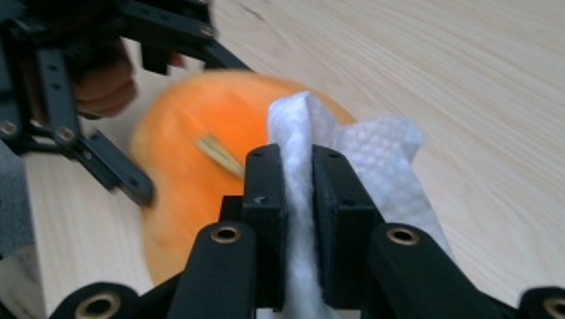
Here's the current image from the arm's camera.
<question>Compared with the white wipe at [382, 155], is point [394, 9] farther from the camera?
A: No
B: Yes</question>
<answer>B: Yes</answer>
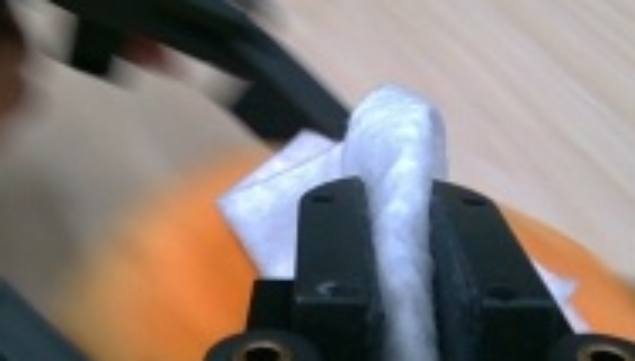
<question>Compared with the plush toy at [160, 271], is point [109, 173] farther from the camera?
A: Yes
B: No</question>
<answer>A: Yes</answer>
